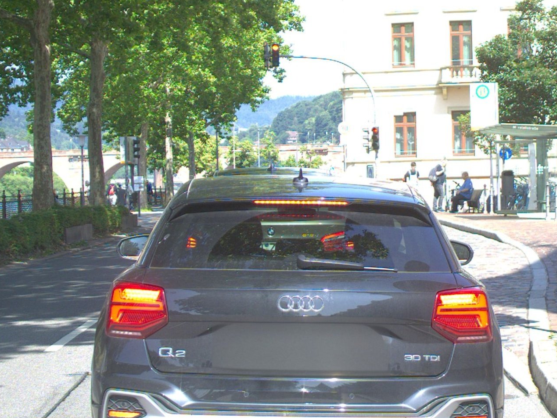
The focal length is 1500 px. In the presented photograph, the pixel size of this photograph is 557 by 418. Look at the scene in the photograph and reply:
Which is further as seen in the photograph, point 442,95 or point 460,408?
point 442,95

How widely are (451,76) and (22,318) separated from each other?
179ft

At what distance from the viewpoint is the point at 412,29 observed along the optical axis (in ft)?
229

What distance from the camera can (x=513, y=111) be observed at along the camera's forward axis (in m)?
44.1

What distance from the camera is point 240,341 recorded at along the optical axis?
594 centimetres

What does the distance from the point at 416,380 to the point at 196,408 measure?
0.88 metres

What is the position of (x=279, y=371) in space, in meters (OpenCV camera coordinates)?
(0.00, 0.64, 5.91)

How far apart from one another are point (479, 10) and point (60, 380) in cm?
6030

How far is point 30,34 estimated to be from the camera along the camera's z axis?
42376 millimetres

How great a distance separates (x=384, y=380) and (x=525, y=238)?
75.2ft

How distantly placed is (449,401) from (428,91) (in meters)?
64.3

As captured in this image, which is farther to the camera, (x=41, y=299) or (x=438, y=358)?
(x=41, y=299)

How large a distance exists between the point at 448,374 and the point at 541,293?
11571 millimetres

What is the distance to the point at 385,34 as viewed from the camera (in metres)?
70.0

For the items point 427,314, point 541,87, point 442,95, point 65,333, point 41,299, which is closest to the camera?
point 427,314

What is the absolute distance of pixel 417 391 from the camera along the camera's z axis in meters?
6.09

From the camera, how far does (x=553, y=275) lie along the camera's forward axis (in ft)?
66.1

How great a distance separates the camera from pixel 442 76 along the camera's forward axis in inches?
2740

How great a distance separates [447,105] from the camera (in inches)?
2739

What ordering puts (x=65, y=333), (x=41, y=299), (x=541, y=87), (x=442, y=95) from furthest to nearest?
(x=442, y=95) > (x=541, y=87) > (x=41, y=299) > (x=65, y=333)

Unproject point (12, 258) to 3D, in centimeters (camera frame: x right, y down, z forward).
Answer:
(-523, 98, 2979)

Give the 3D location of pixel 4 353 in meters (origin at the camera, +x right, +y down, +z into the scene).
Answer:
(-2.36, 1.23, 12.99)
